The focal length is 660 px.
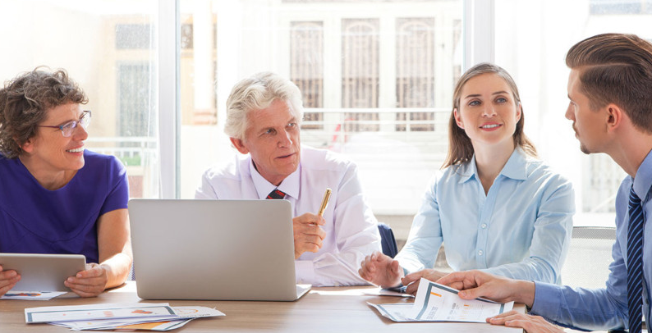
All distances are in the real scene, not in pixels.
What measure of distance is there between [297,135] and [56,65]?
1.67 metres

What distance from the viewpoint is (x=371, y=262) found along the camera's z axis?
1887 millimetres

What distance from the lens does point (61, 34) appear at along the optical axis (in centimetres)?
340

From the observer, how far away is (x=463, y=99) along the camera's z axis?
2.43m

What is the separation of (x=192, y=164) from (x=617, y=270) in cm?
230

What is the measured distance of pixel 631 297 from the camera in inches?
64.3

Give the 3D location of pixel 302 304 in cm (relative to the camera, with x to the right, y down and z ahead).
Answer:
(-6, 36, 171)

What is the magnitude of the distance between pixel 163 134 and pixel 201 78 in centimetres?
35

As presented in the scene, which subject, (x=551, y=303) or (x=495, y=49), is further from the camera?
(x=495, y=49)

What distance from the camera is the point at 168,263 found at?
1.71 m

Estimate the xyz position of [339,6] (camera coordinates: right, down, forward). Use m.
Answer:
(0.07, -0.81, 3.38)

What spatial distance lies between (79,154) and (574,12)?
7.64 ft

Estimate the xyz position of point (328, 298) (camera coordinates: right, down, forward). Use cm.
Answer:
(1, 36, 179)

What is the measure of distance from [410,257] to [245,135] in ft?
2.45

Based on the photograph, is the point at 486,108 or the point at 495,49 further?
the point at 495,49

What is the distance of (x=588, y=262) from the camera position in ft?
7.84

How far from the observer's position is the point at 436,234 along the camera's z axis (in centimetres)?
243

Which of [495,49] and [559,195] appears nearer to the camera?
[559,195]

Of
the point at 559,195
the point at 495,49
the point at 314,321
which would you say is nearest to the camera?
the point at 314,321

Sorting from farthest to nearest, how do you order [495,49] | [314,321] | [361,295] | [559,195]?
[495,49] > [559,195] > [361,295] > [314,321]

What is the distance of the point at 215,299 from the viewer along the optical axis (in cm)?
174

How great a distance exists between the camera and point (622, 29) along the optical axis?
3.15m

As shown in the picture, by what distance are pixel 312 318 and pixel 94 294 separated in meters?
0.68
